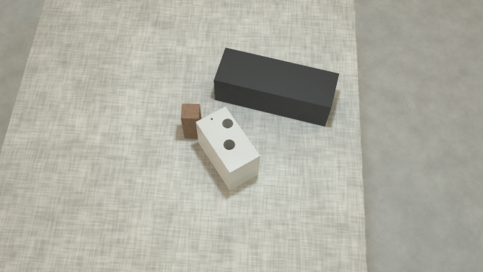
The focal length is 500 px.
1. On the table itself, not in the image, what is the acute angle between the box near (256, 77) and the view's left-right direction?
15°
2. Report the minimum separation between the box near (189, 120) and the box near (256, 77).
60 mm
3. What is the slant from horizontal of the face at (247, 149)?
0°
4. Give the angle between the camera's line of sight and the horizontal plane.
62°
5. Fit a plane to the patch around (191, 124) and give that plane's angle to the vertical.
0°
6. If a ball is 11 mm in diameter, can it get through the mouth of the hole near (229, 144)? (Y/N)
Y
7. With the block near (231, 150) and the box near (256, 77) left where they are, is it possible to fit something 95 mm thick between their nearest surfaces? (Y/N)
N
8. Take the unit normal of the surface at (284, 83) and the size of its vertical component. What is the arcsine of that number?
90°
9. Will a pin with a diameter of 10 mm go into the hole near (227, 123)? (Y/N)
Y
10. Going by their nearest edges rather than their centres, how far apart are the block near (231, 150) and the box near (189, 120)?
4 mm
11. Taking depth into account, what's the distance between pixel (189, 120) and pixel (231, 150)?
98 mm
